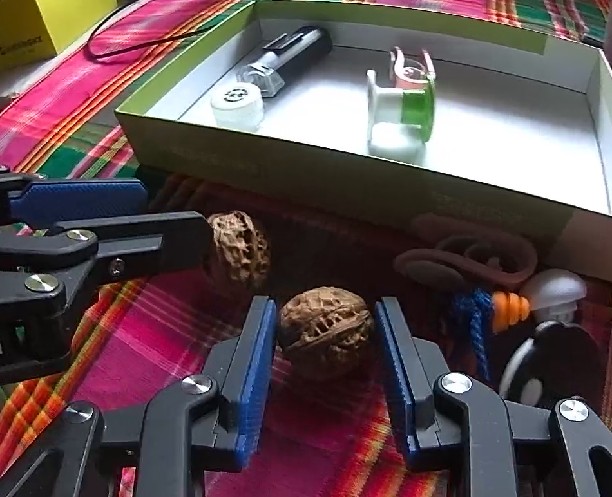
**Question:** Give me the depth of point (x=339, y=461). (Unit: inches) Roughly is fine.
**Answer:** 4 inches

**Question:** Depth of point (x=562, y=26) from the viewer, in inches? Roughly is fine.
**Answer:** 10 inches

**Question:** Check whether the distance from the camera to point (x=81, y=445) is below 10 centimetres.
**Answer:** yes

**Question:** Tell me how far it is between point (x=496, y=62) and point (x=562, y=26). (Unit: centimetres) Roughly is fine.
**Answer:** 15 centimetres

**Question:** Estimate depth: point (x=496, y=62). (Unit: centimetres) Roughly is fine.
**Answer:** 21 centimetres

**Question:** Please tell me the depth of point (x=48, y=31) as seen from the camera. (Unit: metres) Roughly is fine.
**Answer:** 0.32 metres

